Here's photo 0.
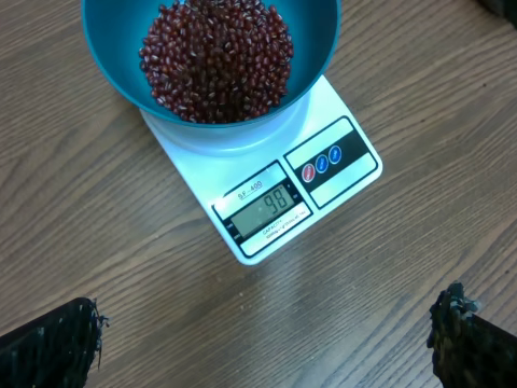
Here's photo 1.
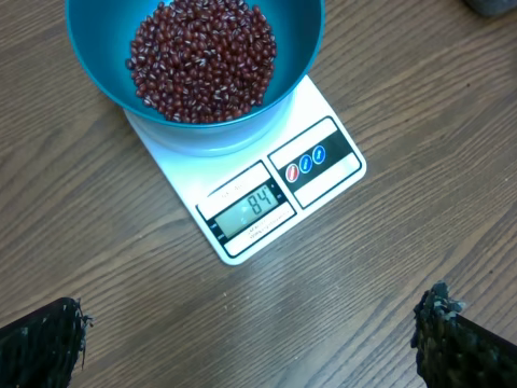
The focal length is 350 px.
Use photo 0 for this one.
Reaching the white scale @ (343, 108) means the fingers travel 3 inches to the right, 0 inches up and 9 inches forward.
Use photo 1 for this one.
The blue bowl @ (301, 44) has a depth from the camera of 10 inches.
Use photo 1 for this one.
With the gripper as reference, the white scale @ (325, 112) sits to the right.
